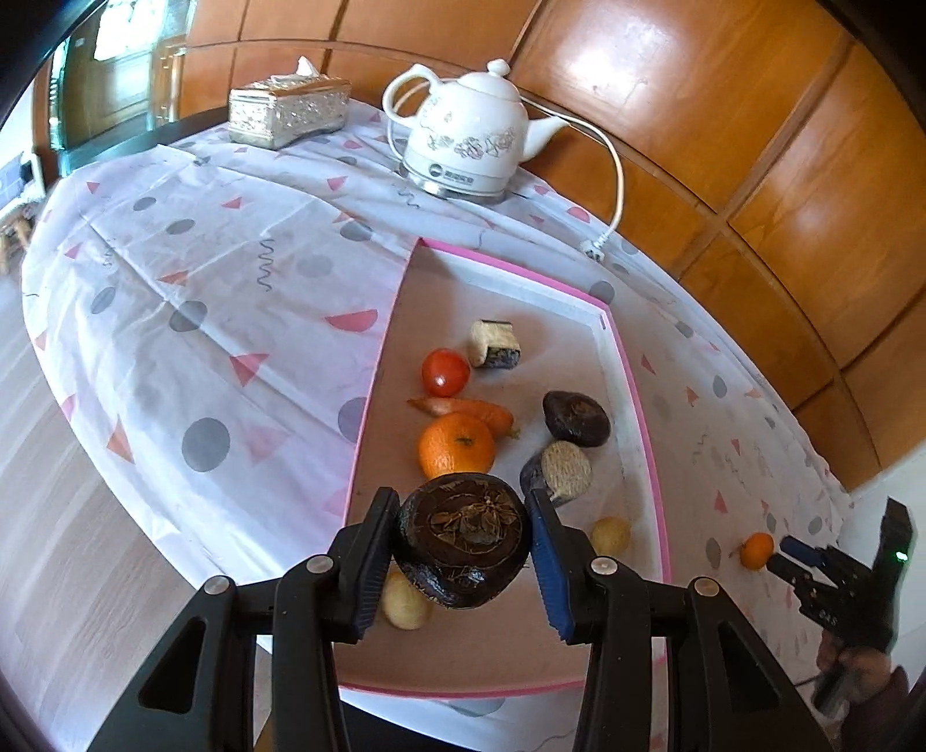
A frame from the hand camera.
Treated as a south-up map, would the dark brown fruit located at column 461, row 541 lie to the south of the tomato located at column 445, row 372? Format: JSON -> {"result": "no"}
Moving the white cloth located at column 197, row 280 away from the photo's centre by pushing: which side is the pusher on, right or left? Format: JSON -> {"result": "right"}
